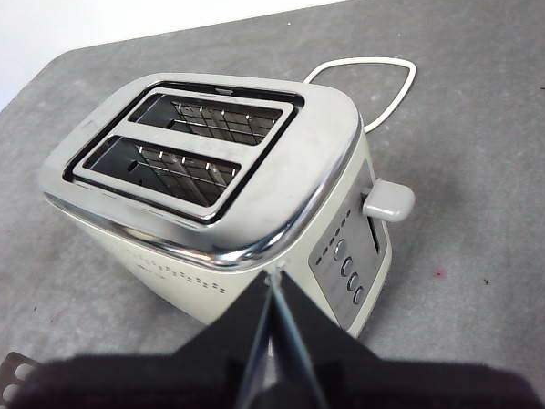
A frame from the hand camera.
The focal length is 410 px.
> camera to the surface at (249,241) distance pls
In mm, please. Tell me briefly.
218 millimeters, roughly.
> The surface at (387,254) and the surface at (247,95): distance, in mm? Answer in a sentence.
I'd say 173 millimeters.
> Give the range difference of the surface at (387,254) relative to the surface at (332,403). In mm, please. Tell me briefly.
By about 279 millimeters.
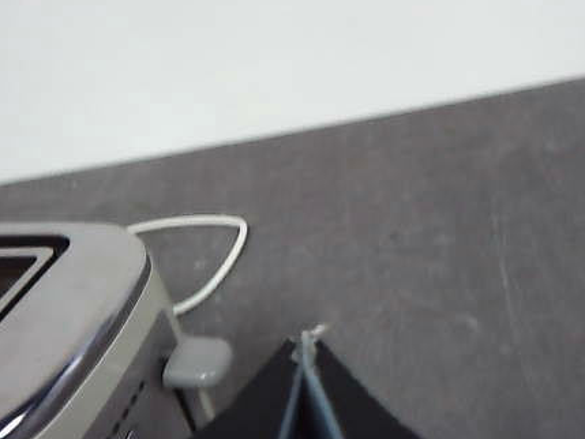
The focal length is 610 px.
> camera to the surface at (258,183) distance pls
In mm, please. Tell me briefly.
710 millimeters, roughly.
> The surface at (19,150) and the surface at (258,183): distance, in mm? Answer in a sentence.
I'd say 354 millimeters.
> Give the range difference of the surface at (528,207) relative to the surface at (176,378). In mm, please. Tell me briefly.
By about 284 millimeters.
